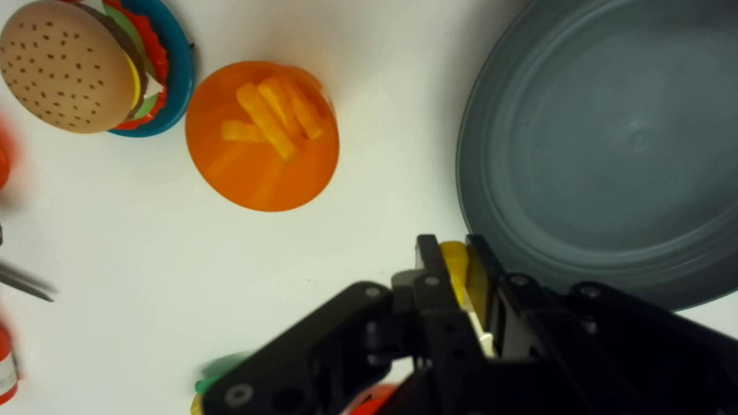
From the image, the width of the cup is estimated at 7.9 centimeters.
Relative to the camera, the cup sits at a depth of 23.7 centimeters.
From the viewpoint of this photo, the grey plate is 28.8 centimeters away.
